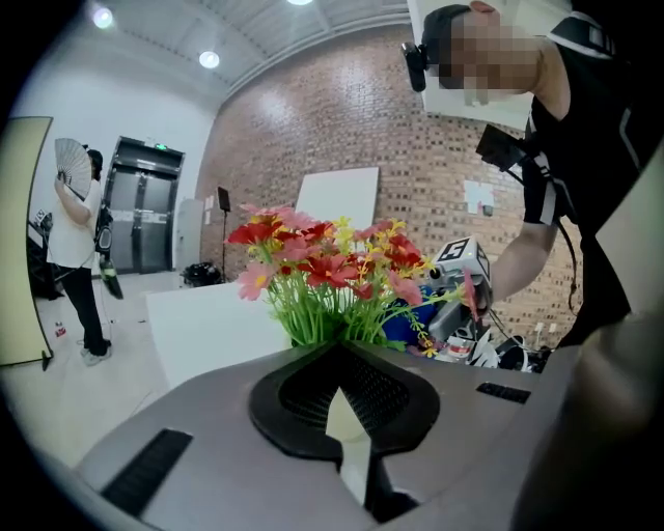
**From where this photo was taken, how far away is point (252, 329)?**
about 30.1 centimetres

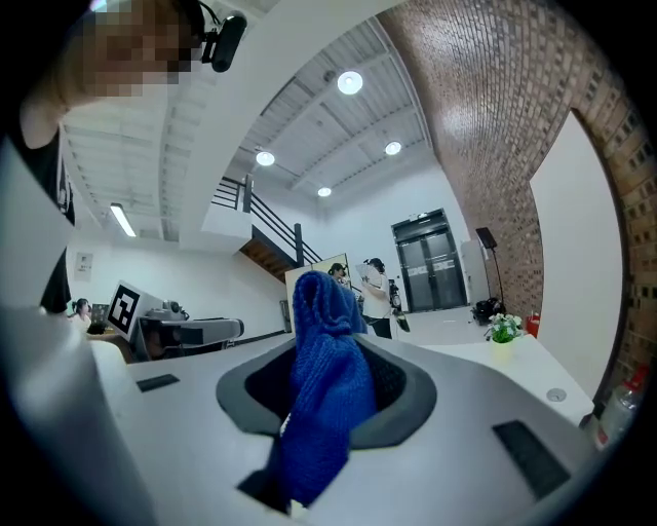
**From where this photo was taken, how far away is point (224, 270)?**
about 371.1 centimetres

